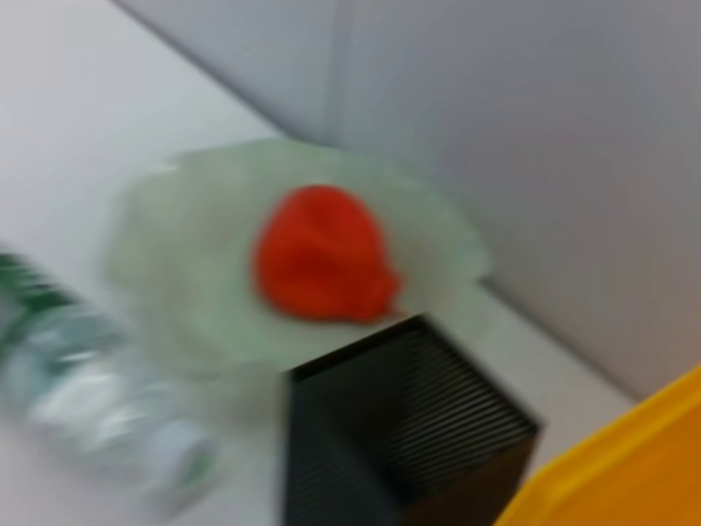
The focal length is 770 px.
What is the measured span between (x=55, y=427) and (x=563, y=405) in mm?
280

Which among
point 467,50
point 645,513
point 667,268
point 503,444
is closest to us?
point 503,444

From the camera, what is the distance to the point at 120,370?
1.243 ft

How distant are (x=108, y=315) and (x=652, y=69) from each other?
1.081 feet

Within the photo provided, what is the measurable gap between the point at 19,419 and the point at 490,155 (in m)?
0.312

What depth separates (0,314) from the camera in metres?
0.371

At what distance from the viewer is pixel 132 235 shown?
447mm

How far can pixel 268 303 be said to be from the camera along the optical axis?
480mm

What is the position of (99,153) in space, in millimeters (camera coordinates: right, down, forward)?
(-187, -82, 585)

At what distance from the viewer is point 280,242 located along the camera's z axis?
451 mm

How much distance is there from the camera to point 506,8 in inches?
17.42

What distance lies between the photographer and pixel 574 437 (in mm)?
437

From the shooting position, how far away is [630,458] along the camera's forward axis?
0.282 meters

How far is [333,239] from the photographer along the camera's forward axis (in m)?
0.447

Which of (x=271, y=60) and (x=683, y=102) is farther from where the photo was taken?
(x=271, y=60)

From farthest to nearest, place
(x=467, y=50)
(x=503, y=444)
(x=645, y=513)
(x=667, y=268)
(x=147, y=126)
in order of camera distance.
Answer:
(x=147, y=126) > (x=467, y=50) > (x=667, y=268) > (x=645, y=513) > (x=503, y=444)

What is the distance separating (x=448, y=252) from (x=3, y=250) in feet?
0.822

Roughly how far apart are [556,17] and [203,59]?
38.7 centimetres

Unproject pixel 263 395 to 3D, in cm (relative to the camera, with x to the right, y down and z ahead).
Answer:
(-4.8, 7.4, 42.7)

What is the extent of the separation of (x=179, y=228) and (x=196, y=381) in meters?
0.104

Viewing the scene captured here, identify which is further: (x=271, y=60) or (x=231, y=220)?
(x=271, y=60)

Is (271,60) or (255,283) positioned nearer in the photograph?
(255,283)

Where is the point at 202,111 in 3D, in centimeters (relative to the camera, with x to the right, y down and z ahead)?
(-12.4, -12.7, 65.1)
